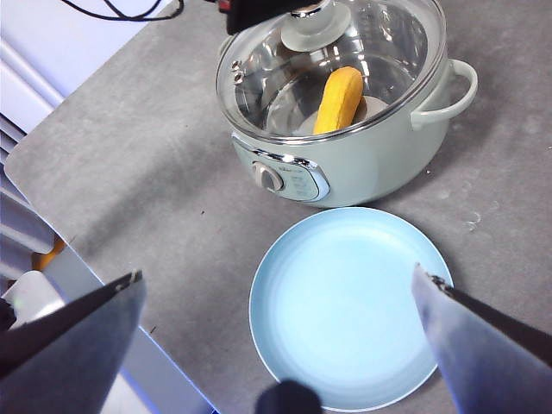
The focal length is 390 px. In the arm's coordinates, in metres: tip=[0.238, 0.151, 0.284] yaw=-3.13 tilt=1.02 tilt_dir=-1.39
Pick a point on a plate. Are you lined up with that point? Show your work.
Plate: at (345, 305)
Where the gripper would land if lowered straight down: (360, 405)
Offset right in the picture ≈ -0.005 m
Offset up in the picture ≈ 0.090 m
Picture right, in the arm's axes = (cos(yaw), sin(yaw)) = (cos(-3.13), sin(-3.13)) = (-1.000, -0.012)
Picture up, in the arm's axes = (-sin(yaw), cos(yaw)) = (0.012, -1.000)
Move = offset right × picture right + offset up × picture up = -0.005 × (-1.000, -0.012) + 0.090 × (0.012, -1.000) = (0.006, -0.090) m
Target = tip + move = (0.238, 0.151) + (0.006, -0.090) = (0.244, 0.061) m
Length of the move = √(0.006² + (-0.090)²) = 0.090 m
Lined up (within 0.02 m)? 0.090 ≥ 0.02, so no
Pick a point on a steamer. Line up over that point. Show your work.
Steamer: at (345, 147)
Where the gripper would land if lowered straight down: (360, 405)
Offset right in the picture ≈ 0.020 m (as if seen from straight overhead; perspective puts the point's pixel left of the landing spot)
Offset up in the picture ≈ 0.190 m
Picture right, in the arm's axes = (cos(yaw), sin(yaw)) = (cos(-3.13), sin(-3.13)) = (-1.000, -0.012)
Picture up, in the arm's axes = (-sin(yaw), cos(yaw)) = (0.012, -1.000)
Move = offset right × picture right + offset up × picture up = 0.020 × (-1.000, -0.012) + 0.190 × (0.012, -1.000) = (-0.018, -0.190) m
Target = tip + move = (0.238, 0.151) + (-0.018, -0.190) = (0.220, -0.039) m
Length of the move = √((-0.018)² + (-0.190)²) = 0.191 m
Lined up before the move (within 0.02 m)? 0.191 ≥ 0.02, so no
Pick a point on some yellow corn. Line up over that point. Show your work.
Yellow corn: at (338, 98)
Where the gripper would land if lowered straight down: (360, 405)
Offset right in the picture ≈ 0.018 m (as if seen from straight overhead; perspective puts the point's pixel left of the landing spot)
Offset up in the picture ≈ 0.288 m
Picture right, in the arm's axes = (cos(yaw), sin(yaw)) = (cos(-3.13), sin(-3.13)) = (-1.000, -0.012)
Picture up, in the arm's axes = (-sin(yaw), cos(yaw)) = (0.012, -1.000)
Move = offset right × picture right + offset up × picture up = 0.018 × (-1.000, -0.012) + 0.288 × (0.012, -1.000) = (-0.015, -0.288) m
Target = tip + move = (0.238, 0.151) + (-0.015, -0.288) = (0.223, -0.137) m
Length of the move = √((-0.015)² + (-0.288)²) = 0.288 m
Lined up before the move (within 0.02 m)? 0.288 ≥ 0.02, so no
